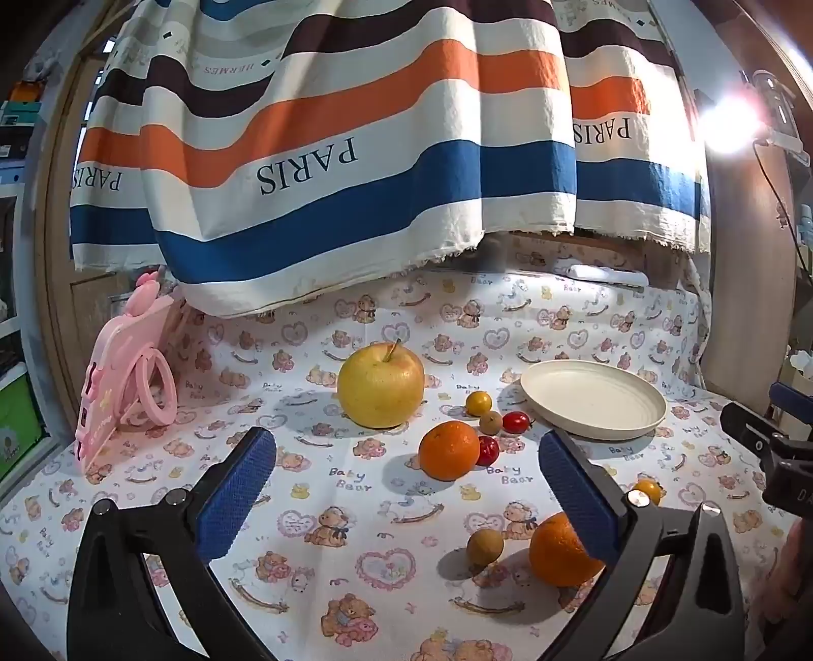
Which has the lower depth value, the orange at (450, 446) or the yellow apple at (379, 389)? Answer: The orange.
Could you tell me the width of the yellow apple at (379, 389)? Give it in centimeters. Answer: Approx. 8.5cm.
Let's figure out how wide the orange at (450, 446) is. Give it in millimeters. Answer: Approx. 47mm.
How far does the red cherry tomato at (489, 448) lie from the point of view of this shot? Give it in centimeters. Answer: Approx. 24.6cm.
